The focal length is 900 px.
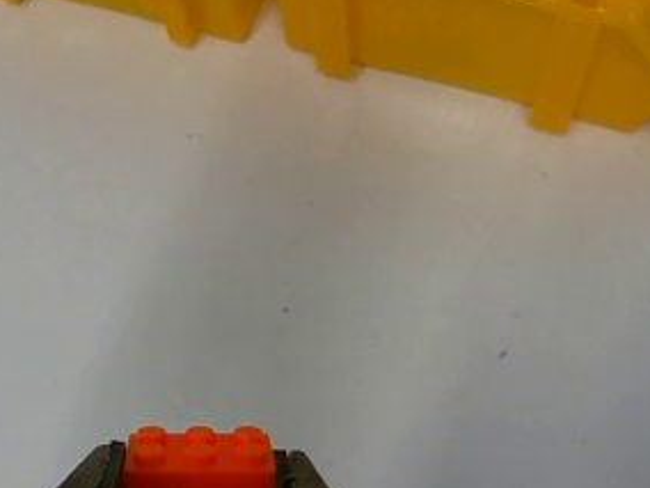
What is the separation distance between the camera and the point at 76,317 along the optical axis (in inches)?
13.92

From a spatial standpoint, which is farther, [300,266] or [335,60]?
[335,60]

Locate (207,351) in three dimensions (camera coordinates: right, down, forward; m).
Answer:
(-0.046, 0.042, 0.343)

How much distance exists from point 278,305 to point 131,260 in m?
0.064

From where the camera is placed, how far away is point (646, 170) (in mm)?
359

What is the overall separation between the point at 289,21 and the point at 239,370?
142 millimetres

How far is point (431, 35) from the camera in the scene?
1.149ft

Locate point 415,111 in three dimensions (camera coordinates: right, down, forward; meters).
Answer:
(0.036, -0.053, 0.379)

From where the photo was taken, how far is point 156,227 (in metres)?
0.367

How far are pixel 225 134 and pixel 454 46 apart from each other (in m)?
0.098

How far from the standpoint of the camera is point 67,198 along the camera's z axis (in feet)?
1.234

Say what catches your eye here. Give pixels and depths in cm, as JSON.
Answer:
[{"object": "orange-red studded brick", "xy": [200, 475], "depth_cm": 13.4}]

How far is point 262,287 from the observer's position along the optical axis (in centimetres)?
35.2

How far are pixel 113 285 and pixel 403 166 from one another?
0.126 metres

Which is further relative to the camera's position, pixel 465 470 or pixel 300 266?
pixel 300 266

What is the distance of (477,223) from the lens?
356 millimetres

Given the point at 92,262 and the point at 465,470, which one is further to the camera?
the point at 92,262

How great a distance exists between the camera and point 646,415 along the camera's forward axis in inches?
12.61
